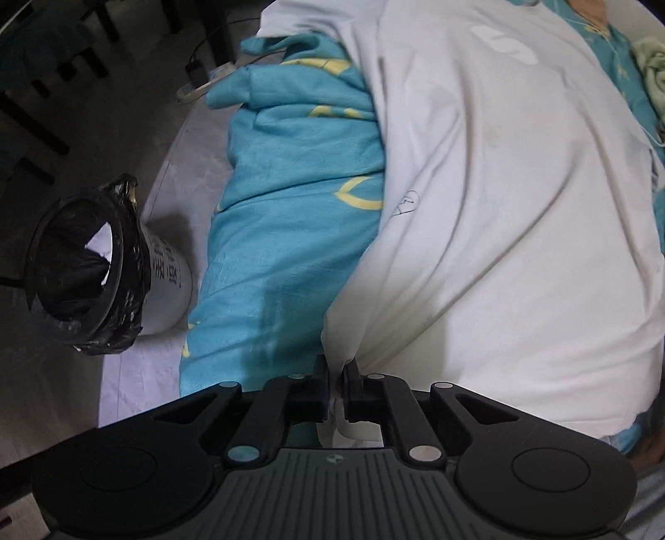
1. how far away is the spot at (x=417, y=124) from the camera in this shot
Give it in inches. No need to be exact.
Depth: 9 in.
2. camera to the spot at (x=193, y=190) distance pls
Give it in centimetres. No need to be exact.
Its depth is about 66 cm.
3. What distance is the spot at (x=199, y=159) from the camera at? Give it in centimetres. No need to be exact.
Estimated at 67 cm.
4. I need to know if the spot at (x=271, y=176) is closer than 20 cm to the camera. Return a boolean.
False
